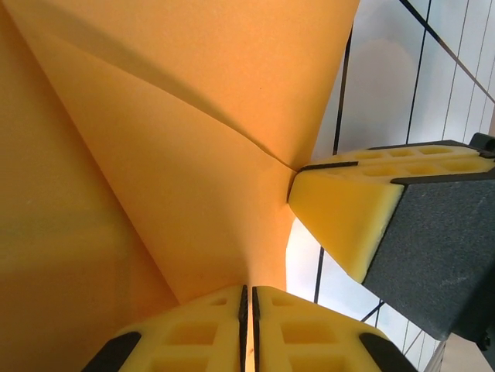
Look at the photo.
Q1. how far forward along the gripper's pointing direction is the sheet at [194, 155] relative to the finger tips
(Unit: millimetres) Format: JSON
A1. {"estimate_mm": 8}

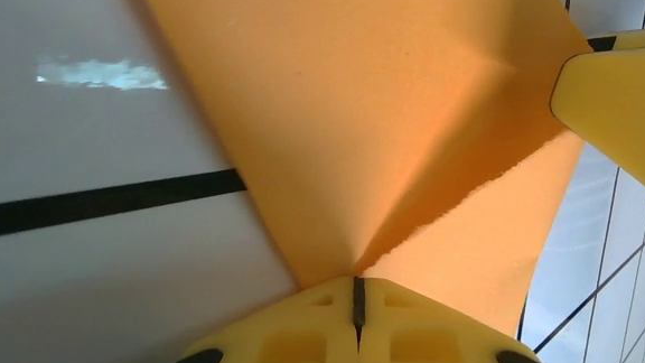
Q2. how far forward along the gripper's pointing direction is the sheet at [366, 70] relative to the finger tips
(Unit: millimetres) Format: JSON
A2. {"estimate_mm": 15}

